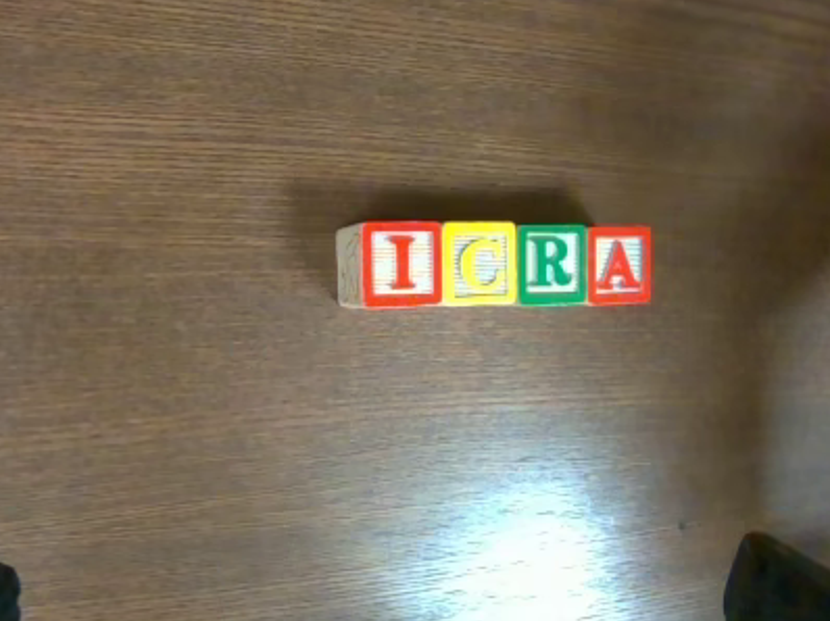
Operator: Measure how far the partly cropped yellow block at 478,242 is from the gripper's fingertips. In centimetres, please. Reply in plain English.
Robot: I estimate 17 centimeters.
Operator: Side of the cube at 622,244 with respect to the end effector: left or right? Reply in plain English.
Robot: Should be right.
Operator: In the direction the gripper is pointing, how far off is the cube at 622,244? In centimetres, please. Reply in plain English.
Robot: The cube at 622,244 is 19 centimeters ahead.
